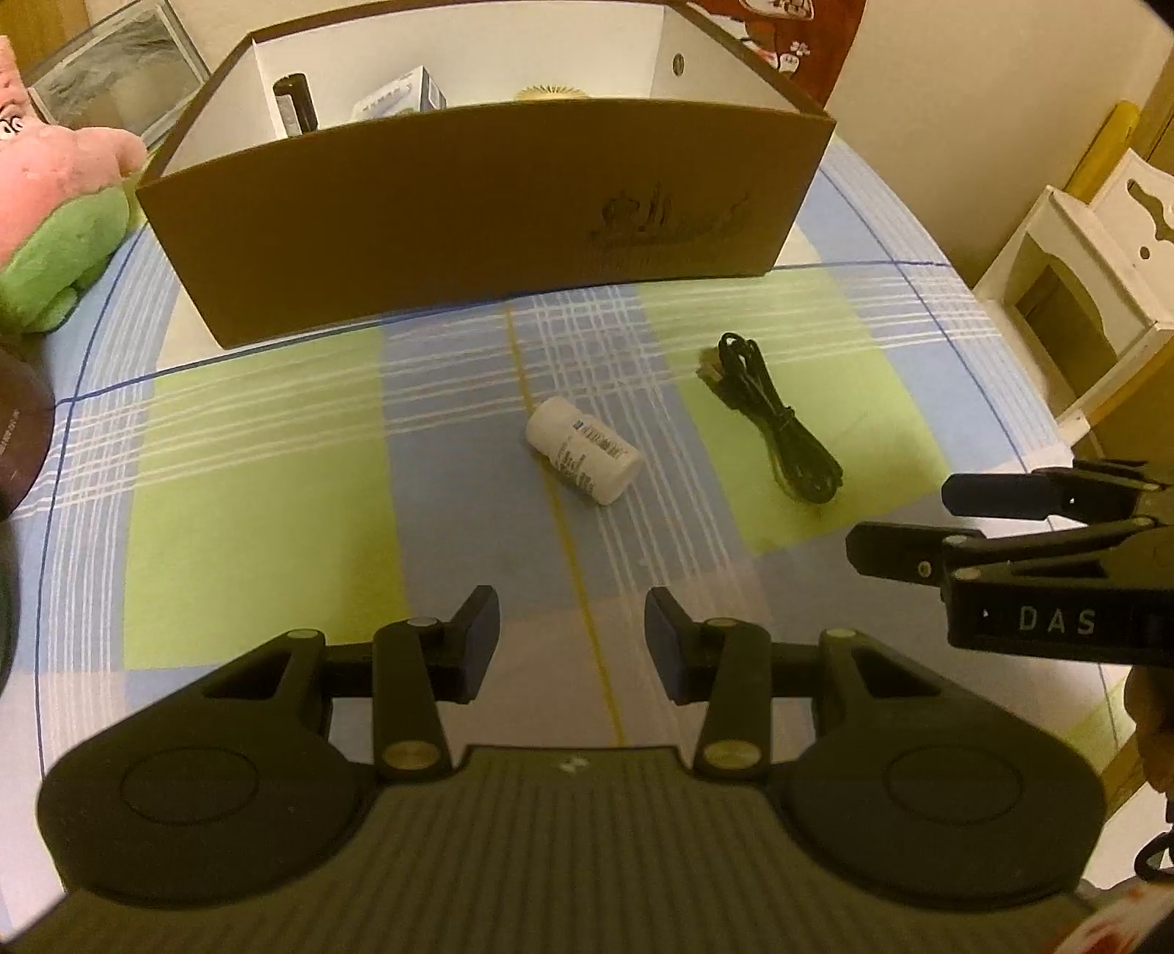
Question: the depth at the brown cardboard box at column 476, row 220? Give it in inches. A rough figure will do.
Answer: about 10 in

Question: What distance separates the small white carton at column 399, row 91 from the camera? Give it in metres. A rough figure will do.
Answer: about 0.31 m

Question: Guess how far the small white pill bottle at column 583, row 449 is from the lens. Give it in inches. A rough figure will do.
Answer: about 9 in

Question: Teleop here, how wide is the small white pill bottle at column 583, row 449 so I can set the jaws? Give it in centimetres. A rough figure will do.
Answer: about 3 cm

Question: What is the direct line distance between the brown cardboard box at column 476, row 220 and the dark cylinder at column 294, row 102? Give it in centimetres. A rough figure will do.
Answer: about 19 cm

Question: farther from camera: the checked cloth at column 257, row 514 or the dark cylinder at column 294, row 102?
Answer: the dark cylinder

